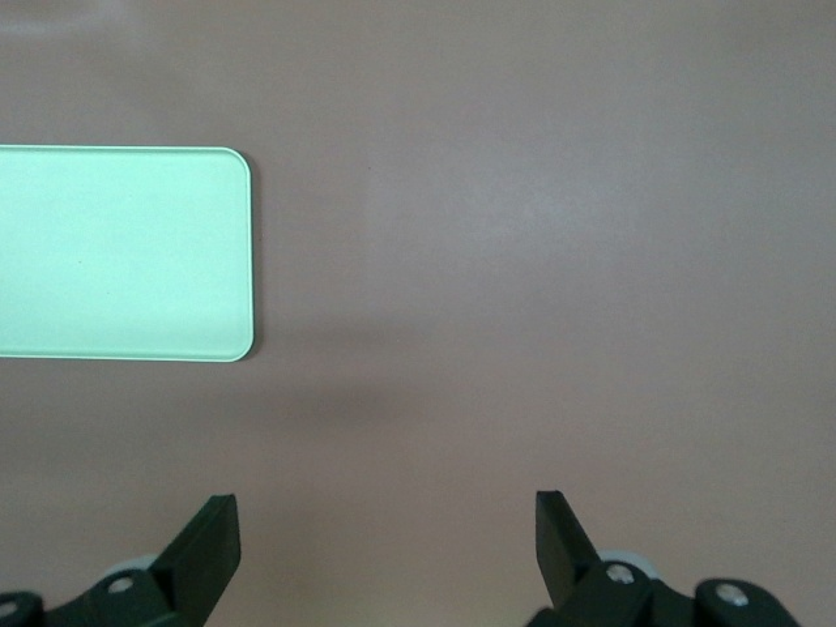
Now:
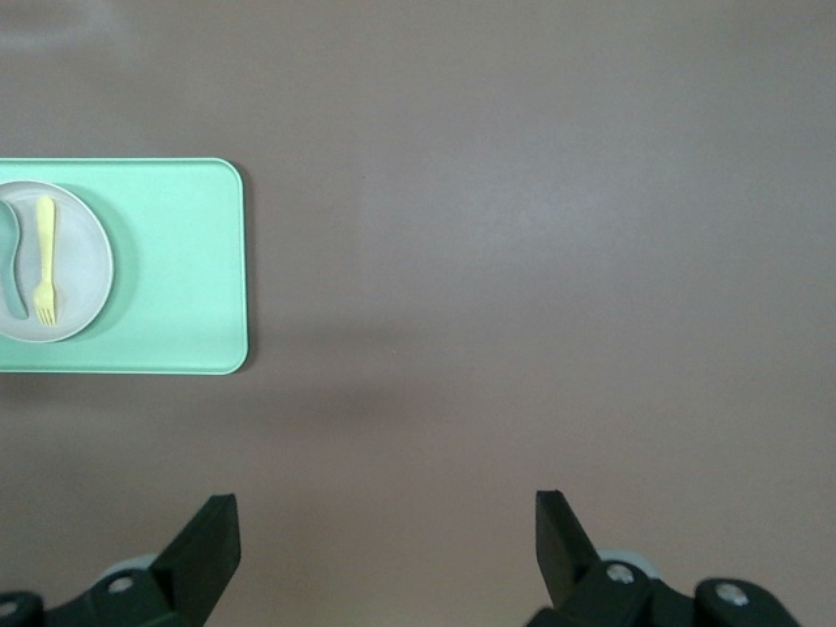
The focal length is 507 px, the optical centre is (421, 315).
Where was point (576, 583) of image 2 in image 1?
on the gripper
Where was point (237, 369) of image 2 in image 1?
[242, 356]
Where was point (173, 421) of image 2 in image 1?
[177, 408]
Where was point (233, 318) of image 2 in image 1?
[238, 306]
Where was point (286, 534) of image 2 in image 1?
[288, 522]
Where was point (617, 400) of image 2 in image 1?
[617, 391]
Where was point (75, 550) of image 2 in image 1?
[77, 537]
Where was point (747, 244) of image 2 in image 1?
[746, 240]
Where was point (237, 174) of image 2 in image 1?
[245, 164]
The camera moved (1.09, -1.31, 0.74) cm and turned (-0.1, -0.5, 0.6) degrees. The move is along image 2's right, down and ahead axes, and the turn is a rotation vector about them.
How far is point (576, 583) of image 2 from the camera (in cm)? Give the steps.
In image 1: it moves with the camera, so can't triangulate
Estimated depth ~ 11.1 cm
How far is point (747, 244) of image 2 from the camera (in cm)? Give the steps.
In image 1: (746, 240)
Lens distortion: small
Without the rotation = (746, 240) rotated by (0.1, 0.5, -0.6) degrees = (752, 235)
Shift in y = 235 - 244 = -9 px, too small to triangulate
Estimated depth ~ 60.4 cm
